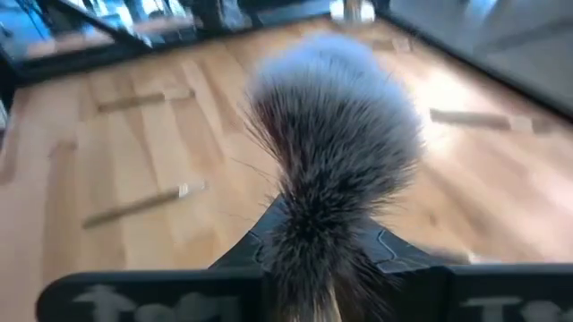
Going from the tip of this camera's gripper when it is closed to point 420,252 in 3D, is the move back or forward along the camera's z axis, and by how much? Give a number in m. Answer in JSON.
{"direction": "back", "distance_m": 0.045}

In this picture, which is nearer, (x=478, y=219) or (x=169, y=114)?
(x=478, y=219)

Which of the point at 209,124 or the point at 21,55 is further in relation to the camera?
the point at 21,55

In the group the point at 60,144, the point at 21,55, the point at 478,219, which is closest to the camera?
the point at 478,219

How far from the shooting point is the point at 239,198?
0.34 m

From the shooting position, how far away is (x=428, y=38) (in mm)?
567

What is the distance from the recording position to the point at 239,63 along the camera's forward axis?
538mm

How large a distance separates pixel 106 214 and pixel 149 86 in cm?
25.4

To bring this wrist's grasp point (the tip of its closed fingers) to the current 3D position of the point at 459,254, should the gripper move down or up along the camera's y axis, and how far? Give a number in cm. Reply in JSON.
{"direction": "down", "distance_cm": 7.6}

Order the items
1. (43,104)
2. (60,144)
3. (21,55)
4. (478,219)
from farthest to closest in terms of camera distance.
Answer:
(21,55) → (43,104) → (60,144) → (478,219)

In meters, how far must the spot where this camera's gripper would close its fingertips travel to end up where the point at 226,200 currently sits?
0.24

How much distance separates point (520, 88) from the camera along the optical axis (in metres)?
0.45

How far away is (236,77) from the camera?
50.8 cm

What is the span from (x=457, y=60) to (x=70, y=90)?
2.248 feet

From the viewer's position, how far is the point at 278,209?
89mm

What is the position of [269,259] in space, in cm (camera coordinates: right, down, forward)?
(-0.3, 2.1, 6.2)

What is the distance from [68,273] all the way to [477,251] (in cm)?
40.3

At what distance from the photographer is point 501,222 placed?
30.9 cm

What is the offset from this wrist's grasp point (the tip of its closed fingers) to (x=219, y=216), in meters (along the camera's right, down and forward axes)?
(-0.082, 0.046, 0.213)

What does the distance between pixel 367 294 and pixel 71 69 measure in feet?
2.10

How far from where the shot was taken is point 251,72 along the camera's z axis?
51.8cm

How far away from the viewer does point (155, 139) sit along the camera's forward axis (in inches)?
16.09

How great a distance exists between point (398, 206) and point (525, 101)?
11.94 inches

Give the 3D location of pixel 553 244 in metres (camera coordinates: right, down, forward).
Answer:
(0.270, 0.086, 0.291)

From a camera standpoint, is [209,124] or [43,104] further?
[43,104]

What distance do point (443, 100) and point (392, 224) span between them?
0.25 metres

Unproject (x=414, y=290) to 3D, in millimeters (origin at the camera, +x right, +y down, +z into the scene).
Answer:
(21, 21, 47)
